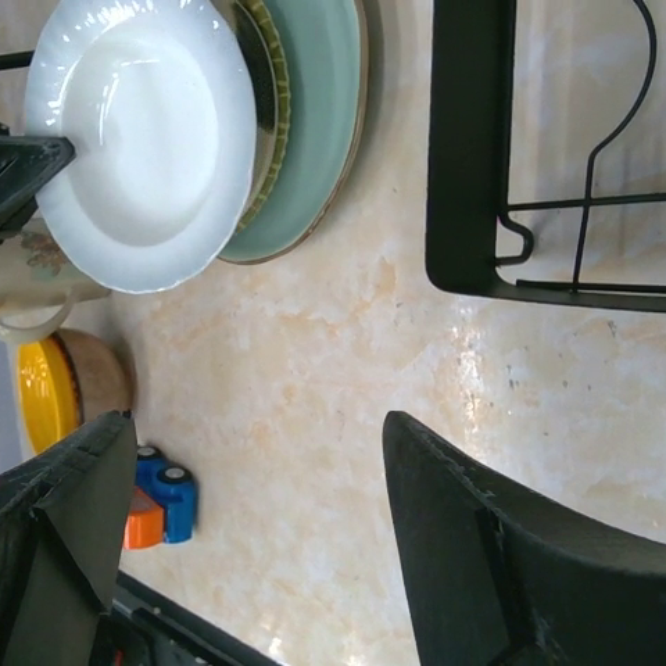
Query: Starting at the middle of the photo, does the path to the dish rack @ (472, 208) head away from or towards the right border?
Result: Towards
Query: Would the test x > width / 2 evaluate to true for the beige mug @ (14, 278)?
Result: No
